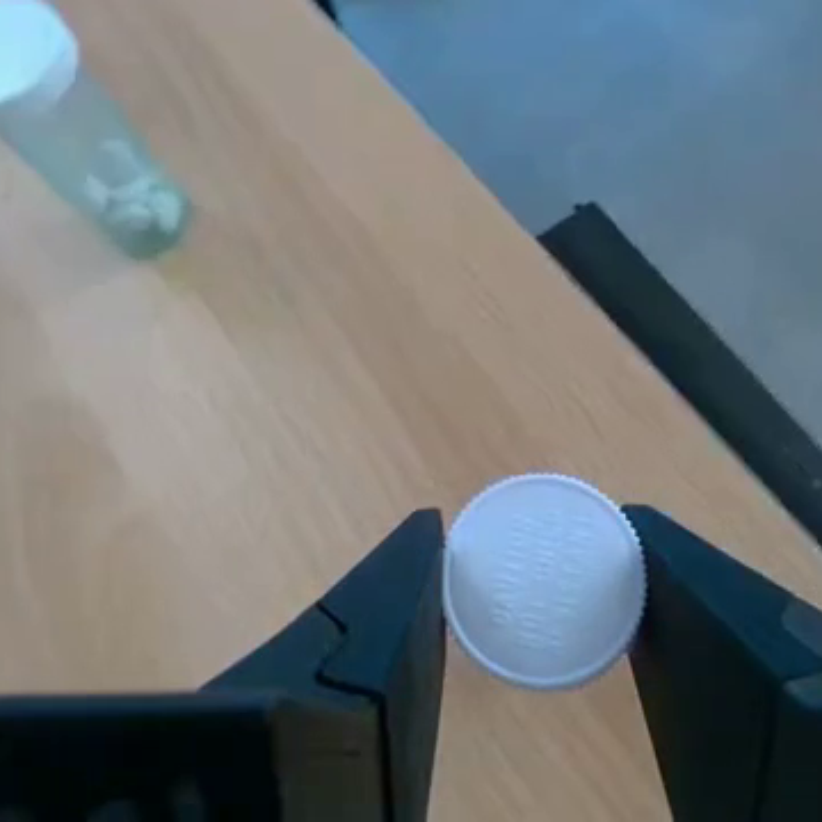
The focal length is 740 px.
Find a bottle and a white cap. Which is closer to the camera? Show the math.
Bottle: pixel (12, 78), depth ≈ 14.0 cm
White cap: pixel (546, 562), depth ≈ 9.0 cm
Depths: 9.0 < 14.0
Answer: white cap
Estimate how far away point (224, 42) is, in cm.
22.1
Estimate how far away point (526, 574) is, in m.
0.090
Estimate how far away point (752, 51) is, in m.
1.376
